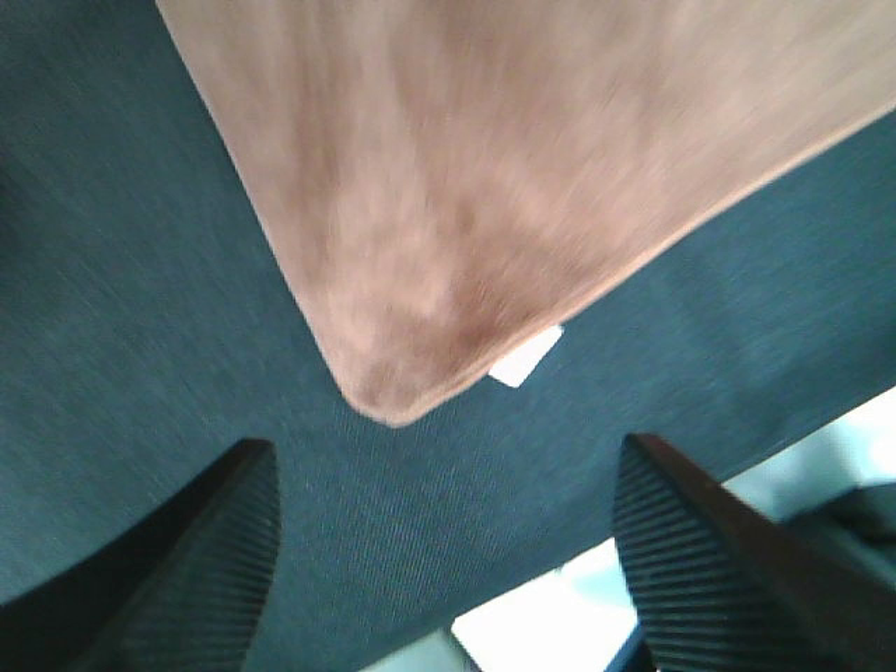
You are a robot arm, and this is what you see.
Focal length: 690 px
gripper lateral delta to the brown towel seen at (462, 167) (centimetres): 0.8 right
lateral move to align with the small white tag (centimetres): 2.9 right
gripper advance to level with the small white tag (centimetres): 14.6
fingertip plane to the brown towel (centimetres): 14.2
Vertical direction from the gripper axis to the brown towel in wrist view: up
